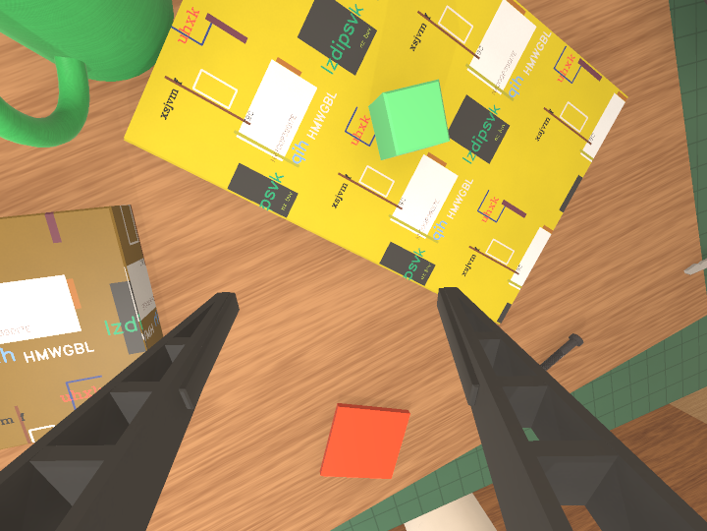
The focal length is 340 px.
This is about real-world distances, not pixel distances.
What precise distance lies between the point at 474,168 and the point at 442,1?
3.42 inches

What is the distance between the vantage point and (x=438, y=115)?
0.526ft

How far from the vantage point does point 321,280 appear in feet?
0.676

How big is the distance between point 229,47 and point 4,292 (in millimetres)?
150

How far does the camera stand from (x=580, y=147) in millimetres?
211

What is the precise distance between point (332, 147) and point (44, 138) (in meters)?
0.115

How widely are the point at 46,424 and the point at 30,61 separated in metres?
0.171

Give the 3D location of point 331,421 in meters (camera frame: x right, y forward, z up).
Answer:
(-0.015, 0.227, -0.103)

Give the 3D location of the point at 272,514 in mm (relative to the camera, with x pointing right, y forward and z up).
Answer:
(-55, 232, -169)

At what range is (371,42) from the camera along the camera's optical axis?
0.174 meters

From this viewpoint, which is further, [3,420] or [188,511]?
[188,511]

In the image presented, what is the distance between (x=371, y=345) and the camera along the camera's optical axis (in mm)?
222

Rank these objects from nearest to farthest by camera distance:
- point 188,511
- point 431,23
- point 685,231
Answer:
point 431,23
point 188,511
point 685,231

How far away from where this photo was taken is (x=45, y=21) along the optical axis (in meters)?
0.109

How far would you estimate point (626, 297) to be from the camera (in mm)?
260

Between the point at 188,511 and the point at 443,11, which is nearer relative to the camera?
the point at 443,11

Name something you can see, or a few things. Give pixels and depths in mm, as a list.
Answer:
- box (68, 313): 159 mm
- bolt (563, 351): 248 mm
- book (315, 143): 178 mm
- tile (364, 442): 231 mm
- block (408, 119): 158 mm

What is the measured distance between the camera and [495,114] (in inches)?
7.69
